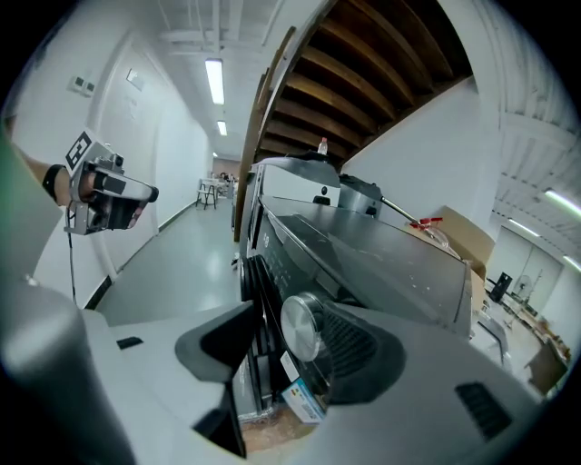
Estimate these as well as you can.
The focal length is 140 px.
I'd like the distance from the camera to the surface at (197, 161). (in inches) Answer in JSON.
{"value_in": 108.3}
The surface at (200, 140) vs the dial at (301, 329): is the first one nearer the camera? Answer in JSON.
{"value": false}
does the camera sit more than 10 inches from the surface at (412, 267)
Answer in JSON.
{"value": false}
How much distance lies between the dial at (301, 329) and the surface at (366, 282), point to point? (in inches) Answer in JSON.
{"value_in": 2.7}
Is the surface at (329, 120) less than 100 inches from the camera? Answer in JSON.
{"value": true}
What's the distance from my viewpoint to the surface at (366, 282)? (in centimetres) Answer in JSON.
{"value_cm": 10.0}
